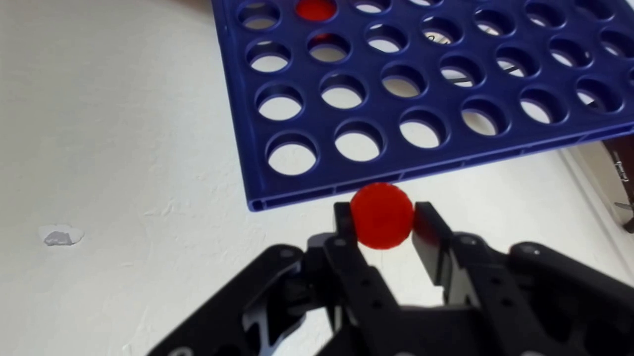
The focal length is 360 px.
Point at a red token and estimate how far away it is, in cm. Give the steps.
Pixel: (381, 213)
Endpoints: (375, 183), (391, 248)
Apparent size = √((391 - 375)² + (248 - 183)²) = 67 px
Physical size ≈ 2.9 cm
Distance from the camera = focal length · physical size / apparent size = 360 · 2.9 / 67 = 15.6 cm
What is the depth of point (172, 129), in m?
0.293
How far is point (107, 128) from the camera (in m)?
0.260
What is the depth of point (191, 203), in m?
0.277
